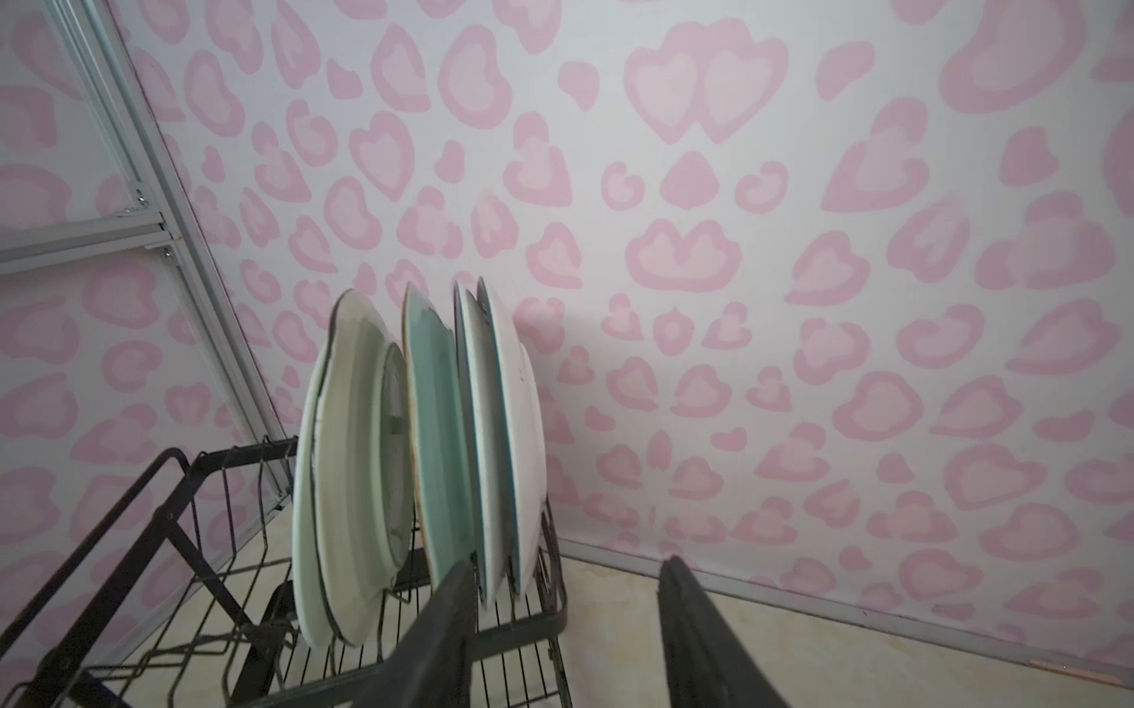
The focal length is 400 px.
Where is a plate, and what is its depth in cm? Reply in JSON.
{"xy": [439, 443], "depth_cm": 18.2}
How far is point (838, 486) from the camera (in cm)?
42.0
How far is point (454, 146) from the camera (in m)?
0.383
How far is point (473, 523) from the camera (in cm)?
19.0
